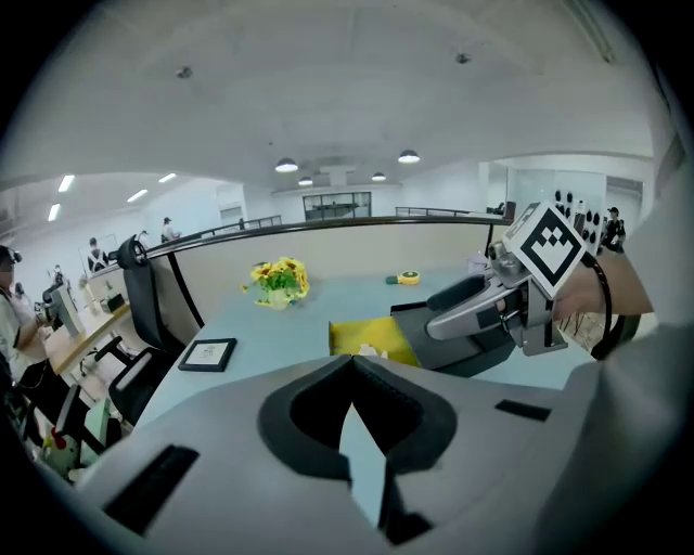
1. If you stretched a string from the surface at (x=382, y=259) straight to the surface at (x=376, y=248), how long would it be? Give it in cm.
around 6 cm
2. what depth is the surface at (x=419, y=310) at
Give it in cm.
around 41 cm
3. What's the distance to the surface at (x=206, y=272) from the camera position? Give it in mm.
around 702 mm
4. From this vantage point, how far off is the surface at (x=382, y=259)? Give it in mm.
around 782 mm
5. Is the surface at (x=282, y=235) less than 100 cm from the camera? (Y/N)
Y
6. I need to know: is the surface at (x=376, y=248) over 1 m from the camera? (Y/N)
N
